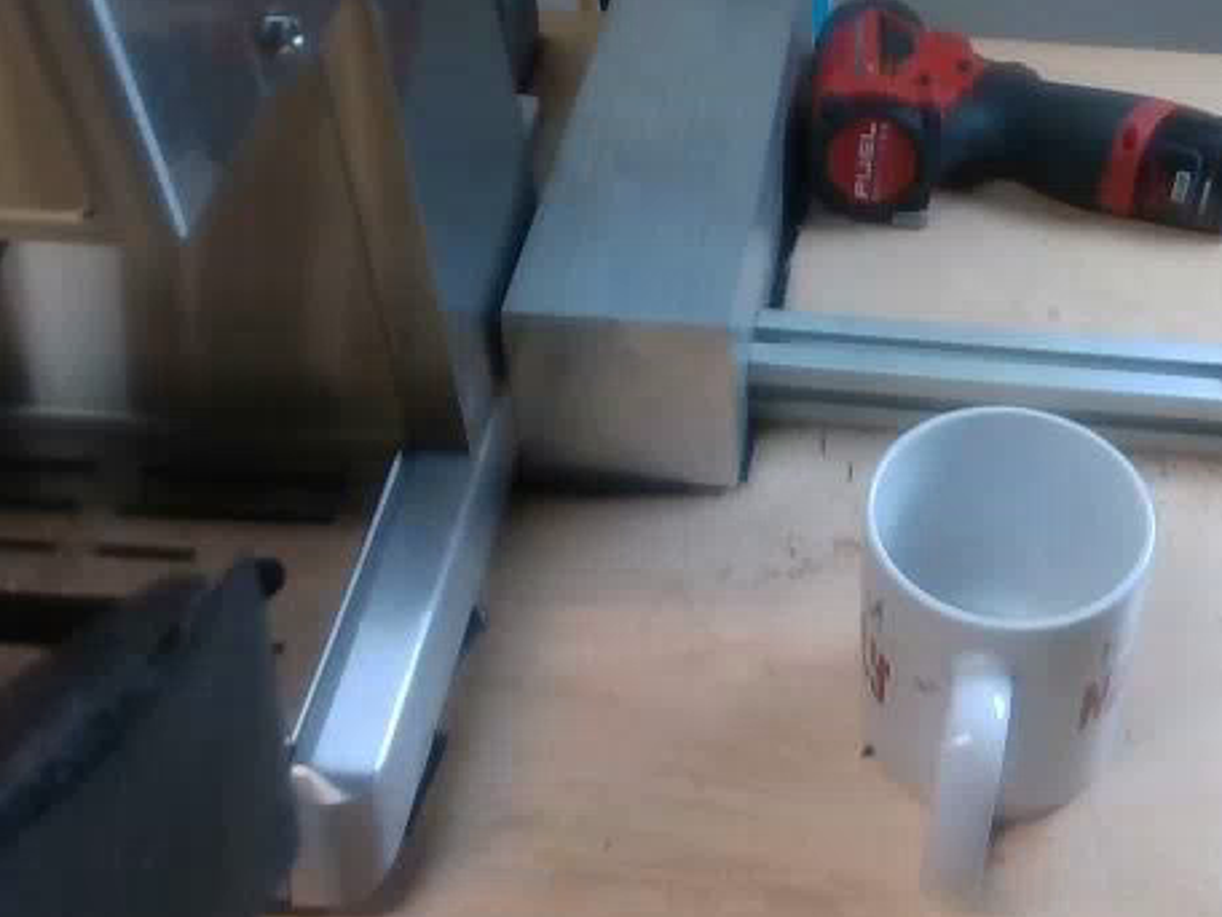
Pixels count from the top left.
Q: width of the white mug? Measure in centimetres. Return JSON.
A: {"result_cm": 7.4}
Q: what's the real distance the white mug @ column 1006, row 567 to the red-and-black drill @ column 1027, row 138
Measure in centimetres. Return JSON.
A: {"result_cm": 22.7}
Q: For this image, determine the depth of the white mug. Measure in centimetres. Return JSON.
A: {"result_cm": 51.5}
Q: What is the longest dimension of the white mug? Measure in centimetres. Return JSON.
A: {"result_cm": 12.1}
